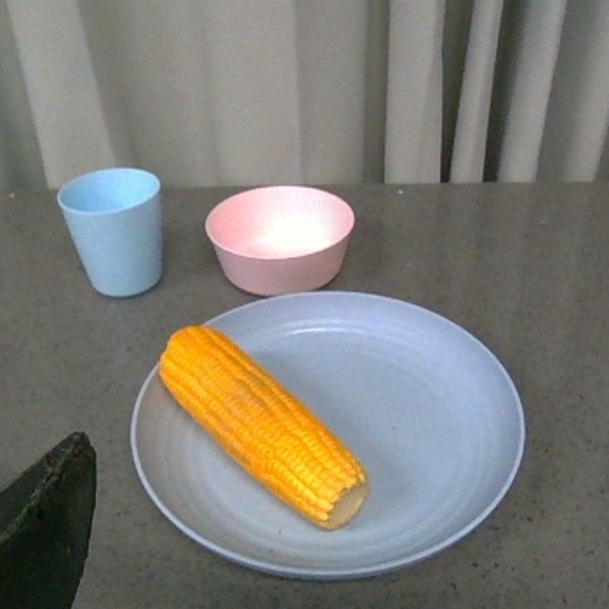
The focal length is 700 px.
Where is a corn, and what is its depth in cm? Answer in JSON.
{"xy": [261, 425], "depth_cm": 37.0}
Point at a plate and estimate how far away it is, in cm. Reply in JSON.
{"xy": [404, 385], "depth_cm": 45.6}
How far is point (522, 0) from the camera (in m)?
0.624
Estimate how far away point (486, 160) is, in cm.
73.4
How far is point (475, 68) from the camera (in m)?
0.646
